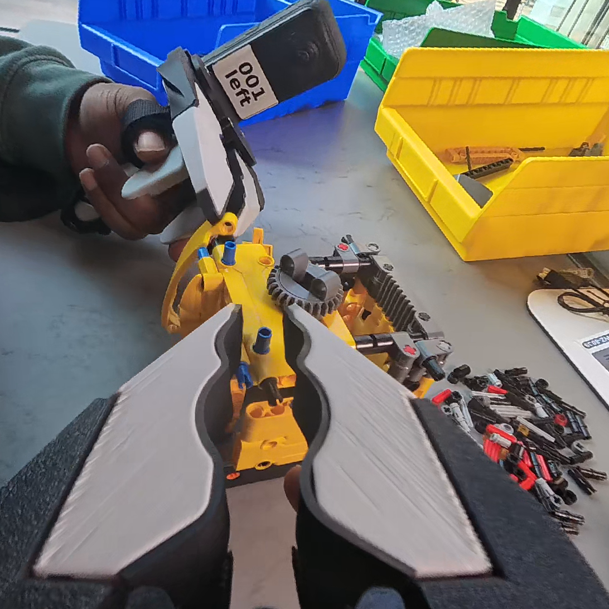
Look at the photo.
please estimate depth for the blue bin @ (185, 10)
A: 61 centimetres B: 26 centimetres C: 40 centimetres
A
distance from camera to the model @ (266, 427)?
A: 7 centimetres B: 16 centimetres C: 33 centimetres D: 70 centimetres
B
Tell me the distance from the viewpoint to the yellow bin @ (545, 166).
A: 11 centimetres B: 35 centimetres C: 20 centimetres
B
